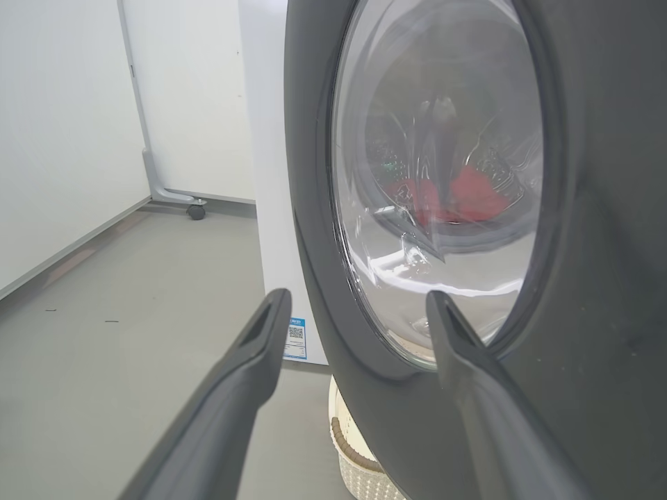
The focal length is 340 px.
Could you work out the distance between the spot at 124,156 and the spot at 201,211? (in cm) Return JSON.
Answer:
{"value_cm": 28.4}
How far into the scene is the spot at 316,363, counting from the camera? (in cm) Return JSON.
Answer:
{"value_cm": 65.3}
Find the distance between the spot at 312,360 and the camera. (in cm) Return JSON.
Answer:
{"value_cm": 64.2}
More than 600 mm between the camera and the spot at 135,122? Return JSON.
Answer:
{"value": true}
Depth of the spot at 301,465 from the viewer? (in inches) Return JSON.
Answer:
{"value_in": 19.8}
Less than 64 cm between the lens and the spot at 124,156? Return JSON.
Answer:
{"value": false}
